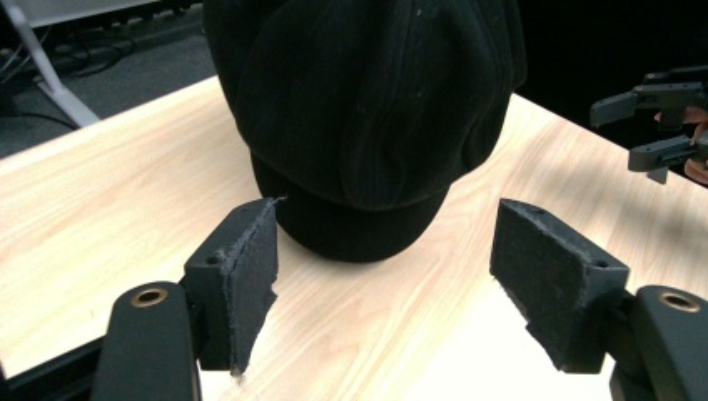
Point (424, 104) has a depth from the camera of 0.191 meters.
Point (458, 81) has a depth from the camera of 0.185 meters.
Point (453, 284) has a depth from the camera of 0.323 meters.
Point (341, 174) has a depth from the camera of 0.210 meters.
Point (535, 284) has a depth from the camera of 0.083 meters.
